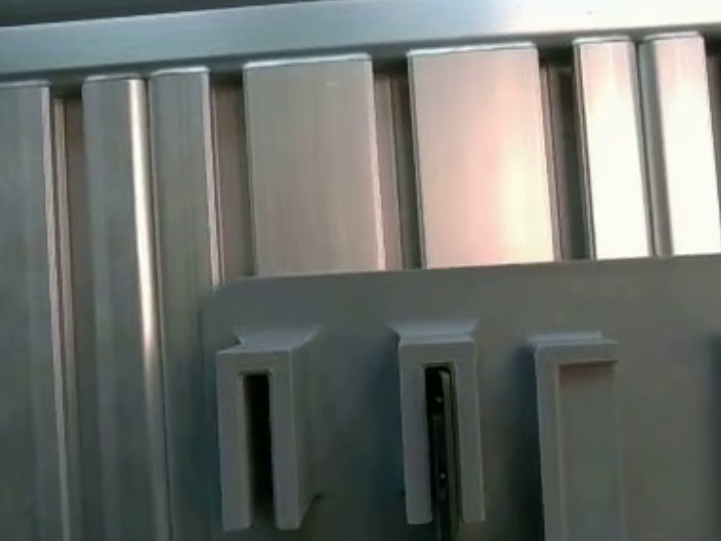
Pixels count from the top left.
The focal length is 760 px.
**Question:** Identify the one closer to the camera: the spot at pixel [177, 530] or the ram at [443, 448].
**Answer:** The ram at [443, 448].

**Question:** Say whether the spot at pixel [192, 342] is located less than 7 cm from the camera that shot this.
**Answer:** No.

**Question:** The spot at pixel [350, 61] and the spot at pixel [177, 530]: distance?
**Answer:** 11.8 cm.

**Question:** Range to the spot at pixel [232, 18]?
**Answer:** 17.9 cm.

